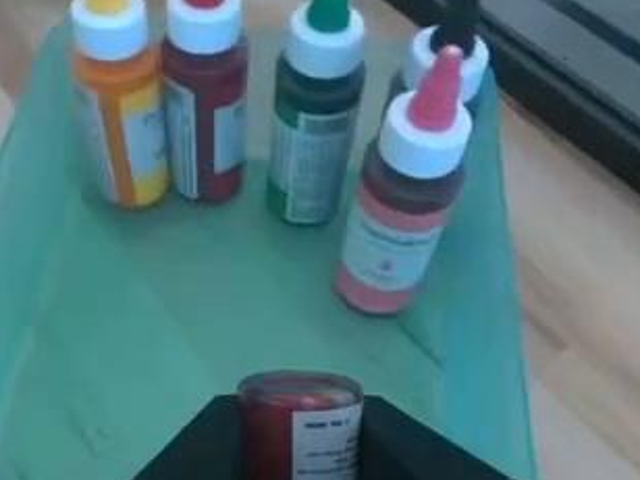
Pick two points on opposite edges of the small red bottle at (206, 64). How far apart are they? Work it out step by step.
Physical size ≈ 3.3 cm
Edge pixels: (163, 64), (248, 64)
Size in pixels = 248 - 163 = 85 px
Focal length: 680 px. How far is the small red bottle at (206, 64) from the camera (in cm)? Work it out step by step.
Depth = focal length * physical size / size in pixels = 680 * 3.3 / 85 = 26.4 cm
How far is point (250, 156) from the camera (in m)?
0.335
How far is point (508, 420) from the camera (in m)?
0.200
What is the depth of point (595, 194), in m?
0.329
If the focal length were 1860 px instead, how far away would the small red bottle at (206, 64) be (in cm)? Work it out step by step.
Depth = focal length * physical size / size in pixels = 1860 * 3.3 / 85 = 72.2 cm
